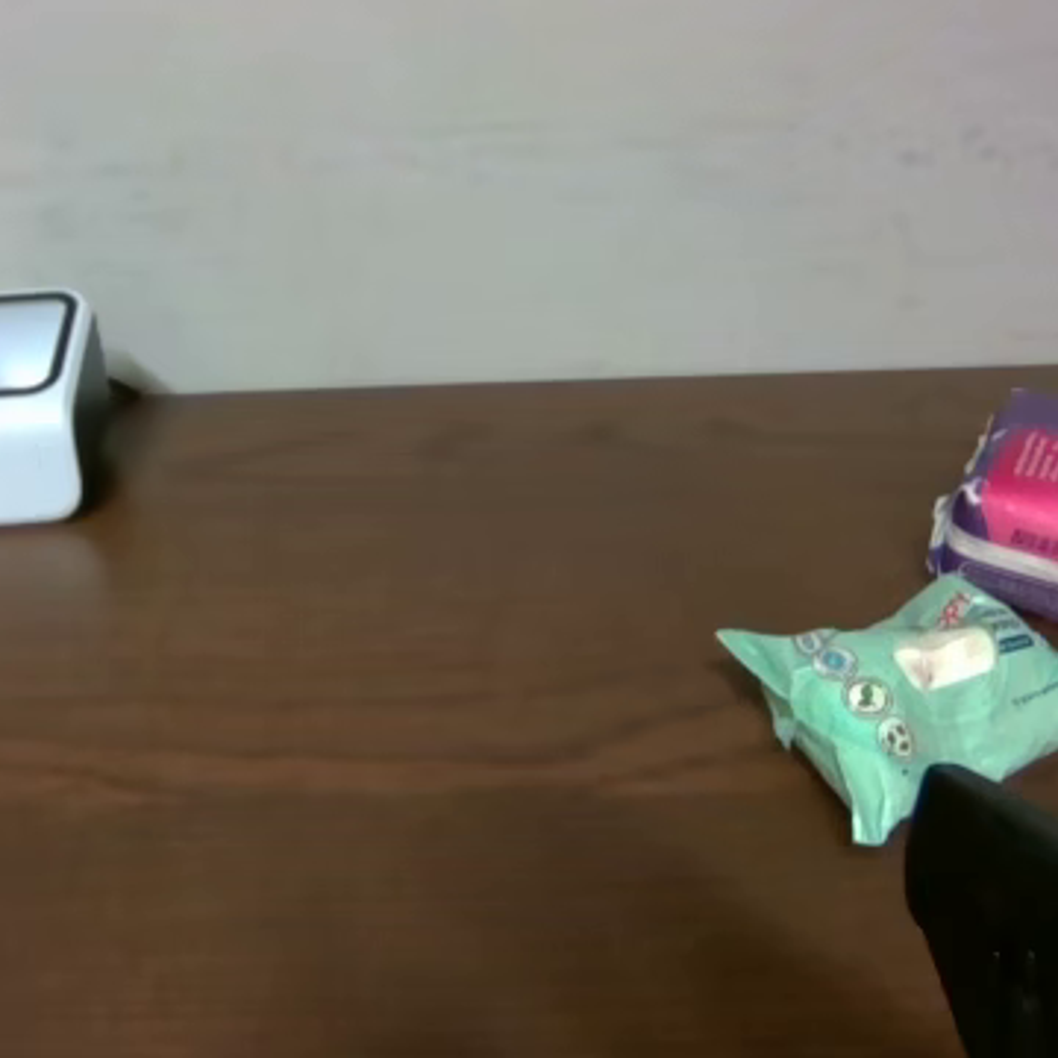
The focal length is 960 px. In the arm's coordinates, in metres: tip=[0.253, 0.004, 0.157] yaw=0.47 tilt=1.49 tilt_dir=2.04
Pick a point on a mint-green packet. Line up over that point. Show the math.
Mint-green packet: at (936, 689)
Spot straight below the gripper: below the image
Offset right in the image ≈ 0.166 m
Offset up in the image ≈ 0.178 m
Image right, in the arm's axes = (cos(yaw), sin(yaw)) = (cos(0.47), sin(0.47)) = (0.892, 0.453)
Image up, in the arm's axes = (-sin(yaw), cos(yaw)) = (-0.453, 0.892)
Move = offset right × image right + offset up × image up = 0.166 × (0.892, 0.453) + 0.178 × (-0.453, 0.892) = (0.067, 0.234) m
Goal = tip + move = (0.253, 0.004) + (0.067, 0.234) = (0.320, 0.238) m
Distance to move = √(0.067² + 0.234²) = 0.243 m
Already lined up (within 0.02 m)? 0.243 ≥ 0.02, so no
